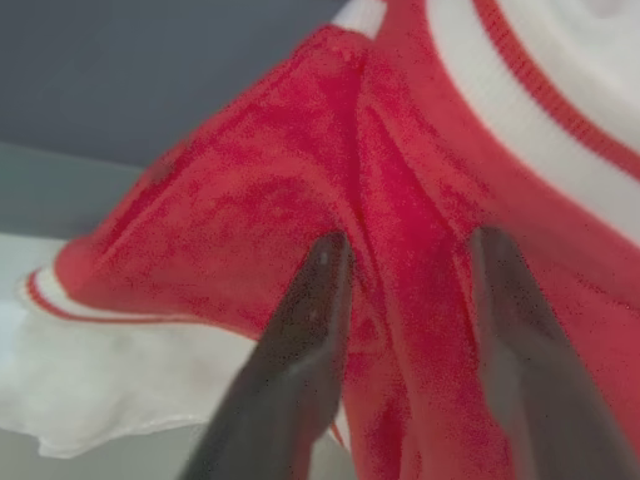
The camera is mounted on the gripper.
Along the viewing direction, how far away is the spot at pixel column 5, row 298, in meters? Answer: 0.176
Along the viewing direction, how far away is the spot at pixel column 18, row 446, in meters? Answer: 0.440
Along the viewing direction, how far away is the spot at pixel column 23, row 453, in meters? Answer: 0.439
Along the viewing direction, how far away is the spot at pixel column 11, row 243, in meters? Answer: 0.169
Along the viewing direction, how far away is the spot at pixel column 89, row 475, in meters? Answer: 0.433
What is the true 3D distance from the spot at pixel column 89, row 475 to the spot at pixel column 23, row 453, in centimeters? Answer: 4.6
